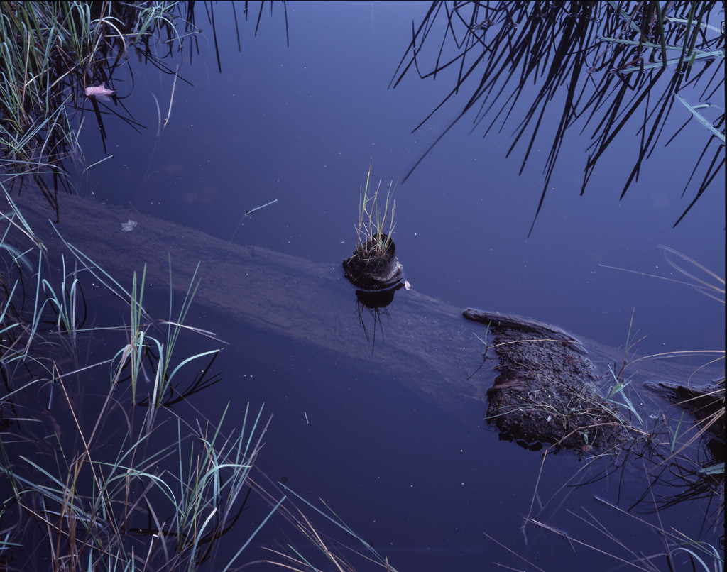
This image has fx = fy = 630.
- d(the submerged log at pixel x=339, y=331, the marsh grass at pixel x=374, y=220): 1.6 ft
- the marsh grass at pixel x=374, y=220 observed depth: 7.8 ft
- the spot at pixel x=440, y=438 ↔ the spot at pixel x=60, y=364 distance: 3.9 ft
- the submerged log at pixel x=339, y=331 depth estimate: 7.0 ft
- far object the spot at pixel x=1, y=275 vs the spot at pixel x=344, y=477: the spot at pixel x=1, y=275
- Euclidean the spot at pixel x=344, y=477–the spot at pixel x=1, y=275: 4.3 ft
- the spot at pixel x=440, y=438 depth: 6.2 ft
